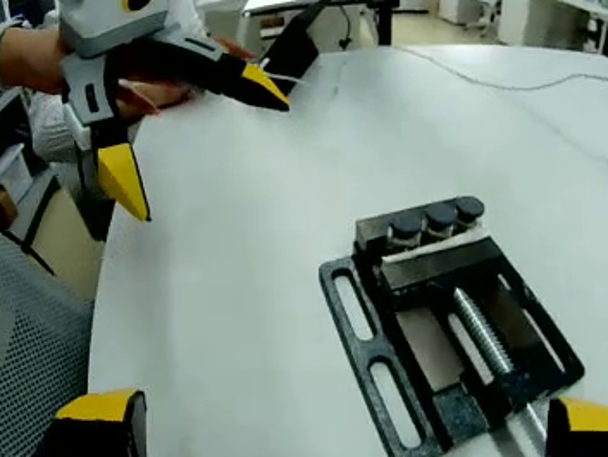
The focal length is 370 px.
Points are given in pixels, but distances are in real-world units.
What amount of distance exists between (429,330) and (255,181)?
0.225 metres

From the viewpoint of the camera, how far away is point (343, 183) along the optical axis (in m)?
0.337

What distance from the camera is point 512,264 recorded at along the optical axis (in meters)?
0.237

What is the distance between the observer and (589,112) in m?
0.433

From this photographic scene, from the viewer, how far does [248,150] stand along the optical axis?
0.398 meters

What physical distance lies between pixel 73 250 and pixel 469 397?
63.04 inches

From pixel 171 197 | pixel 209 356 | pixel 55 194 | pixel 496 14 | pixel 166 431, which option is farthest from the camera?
pixel 496 14

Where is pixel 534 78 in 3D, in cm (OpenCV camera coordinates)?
(41.6, -27.7, 53.0)

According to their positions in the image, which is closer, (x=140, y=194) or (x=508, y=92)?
(x=140, y=194)

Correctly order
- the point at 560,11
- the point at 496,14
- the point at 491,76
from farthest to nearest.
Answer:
1. the point at 496,14
2. the point at 560,11
3. the point at 491,76

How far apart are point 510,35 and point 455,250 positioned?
3.934m

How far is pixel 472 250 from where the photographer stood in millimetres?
204

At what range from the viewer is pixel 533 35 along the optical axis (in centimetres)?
274.0

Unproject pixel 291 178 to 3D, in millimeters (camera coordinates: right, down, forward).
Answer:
(-12, -48, 352)

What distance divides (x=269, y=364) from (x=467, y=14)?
4601 mm

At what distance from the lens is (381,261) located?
0.228m

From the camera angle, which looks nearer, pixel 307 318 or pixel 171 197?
pixel 307 318

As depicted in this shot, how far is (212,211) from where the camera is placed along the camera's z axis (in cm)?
32.7

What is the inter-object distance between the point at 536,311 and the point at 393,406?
0.119m

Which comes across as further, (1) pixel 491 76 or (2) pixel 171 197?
(1) pixel 491 76

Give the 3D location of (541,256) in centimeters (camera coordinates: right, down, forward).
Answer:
(19.0, 2.3, 24.8)

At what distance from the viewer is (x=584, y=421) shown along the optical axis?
0.216 feet

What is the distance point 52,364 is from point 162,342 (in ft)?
0.330
